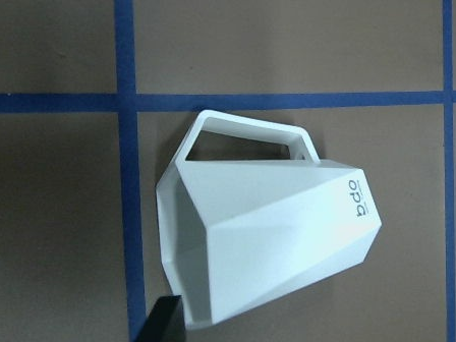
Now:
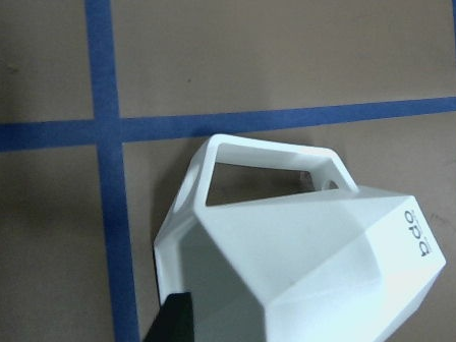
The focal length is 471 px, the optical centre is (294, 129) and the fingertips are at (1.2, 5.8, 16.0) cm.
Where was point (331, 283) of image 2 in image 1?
[265, 222]
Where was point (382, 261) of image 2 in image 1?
[318, 214]
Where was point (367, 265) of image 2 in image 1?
[302, 214]
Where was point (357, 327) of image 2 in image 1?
[286, 257]
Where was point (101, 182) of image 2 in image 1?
[120, 140]
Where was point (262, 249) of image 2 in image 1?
[216, 193]
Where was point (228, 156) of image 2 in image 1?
[213, 126]
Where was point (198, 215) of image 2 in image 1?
[178, 166]
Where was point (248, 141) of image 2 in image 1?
[231, 117]
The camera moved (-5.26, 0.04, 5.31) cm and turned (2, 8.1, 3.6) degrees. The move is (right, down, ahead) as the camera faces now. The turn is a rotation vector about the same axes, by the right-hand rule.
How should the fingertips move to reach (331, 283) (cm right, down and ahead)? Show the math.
In image 1: (265, 222)
Lens distortion: small
Without the rotation = (265, 222) rotated by (-2, -8.1, -3.6) degrees = (203, 245)
Shift in x = 203 − 331 = -128 px
Pixels from centre = 203 − 294 = -91 px
Depth = (focal length × move right − pixels from centre × move ahead) ÷ shift = (471 × (-5.26) − (-91) × 5.31) ÷ (-128) = (-2477.46 − (-483.21)) ÷ (-128) = -1994.25 ÷ (-128) = 15.6 cm
Right of the camera = (x − centre x) × depth ÷ focal length = (331 − 294) × 15.6 ÷ 471 = 1.2 cm
Down from the camera = (y − centre y) × depth ÷ focal length = (283 − 129) × 15.6 ÷ 471 = 5.1 cm
From the fingertips = (right, down, depth) − fingertips = (1.2, 5.1, 15.6) − (1.2, 5.8, 16.0) = (0.0, -0.7, -0.4) cm
Between the fingers? yes
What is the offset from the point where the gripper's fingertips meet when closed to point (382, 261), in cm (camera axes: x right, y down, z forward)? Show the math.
In image 1: (318, 214)
Lens distortion: small
Without the rotation = (318, 214) rotated by (-2, -8.1, -3.6) degrees = (257, 232)
Shift in x = 257 − 382 = -125 px
Pixels from centre = 257 − 294 = -37 px
Depth = (focal length × move right − pixels from centre × move ahead) ÷ shift = (471 × (-5.26) − (-37) × 5.31) ÷ (-125) = (-2477.46 − (-196.47)) ÷ (-125) = -2280.99 ÷ (-125) = 18.2 cm
Right of the camera = (x − centre x) × depth ÷ focal length = (382 − 294) × 18.2 ÷ 471 = 3.4 cm
Down from the camera = (y − centre y) × depth ÷ focal length = (261 − 129) × 18.2 ÷ 471 = 5.1 cm
From the fingertips = (right, down, depth) − fingertips = (3.4, 5.1, 18.2) − (1.2, 5.8, 16.0) = (2.2, -0.7, 2.2) cm
Between the fingers? no
